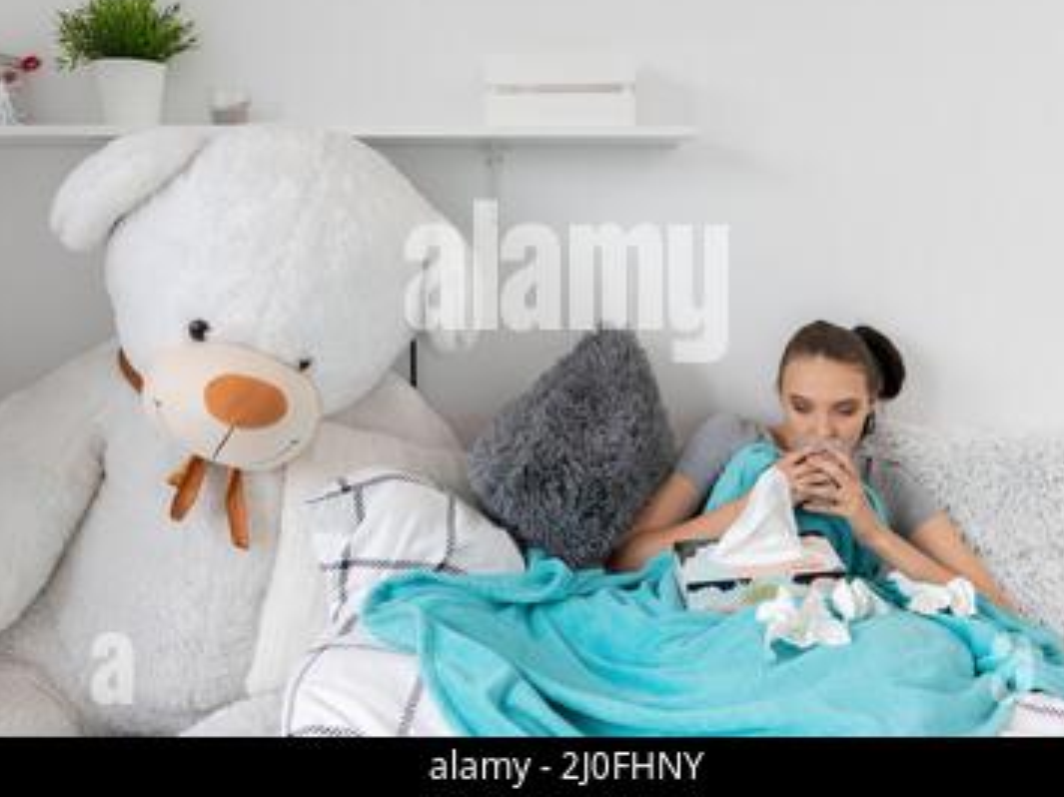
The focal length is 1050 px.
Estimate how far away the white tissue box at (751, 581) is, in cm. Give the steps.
Opposite edges: (677, 581), (844, 568)
True size: about 22.6 cm
Size in pixels = sqrt((844 - 677)^2 + (581 - 568)^2) = 168 px
Depth = focal length * true size / size in pixels = 1050 * 22.6 / 168 = 141.2 cm
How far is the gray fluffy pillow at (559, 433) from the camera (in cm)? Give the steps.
Opposite edges: (638, 339), (489, 518)
True size: about 32.8 cm
Size in pixels = sqrt((638 - 489)^2 + (518 - 339)^2) = 233 px
Depth = focal length * true size / size in pixels = 1050 * 32.8 / 233 = 147.8 cm
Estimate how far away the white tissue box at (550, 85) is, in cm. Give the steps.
Opposite edges: (484, 89), (636, 89)
True size: about 23.1 cm
Size in pixels = 636 - 484 = 152 px
Depth = focal length * true size / size in pixels = 1050 * 23.1 / 152 = 159.6 cm
